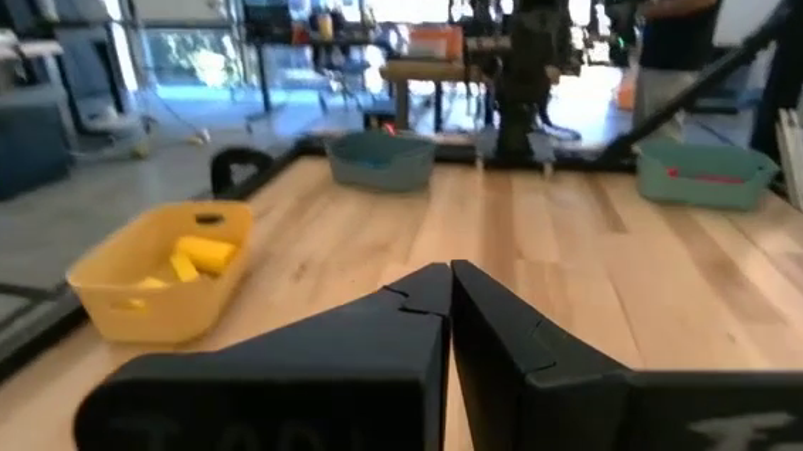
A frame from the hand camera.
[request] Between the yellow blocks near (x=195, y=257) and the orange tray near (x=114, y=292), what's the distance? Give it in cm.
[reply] 10.5
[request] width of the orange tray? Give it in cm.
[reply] 15.5
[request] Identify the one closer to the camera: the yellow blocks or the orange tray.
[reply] orange tray
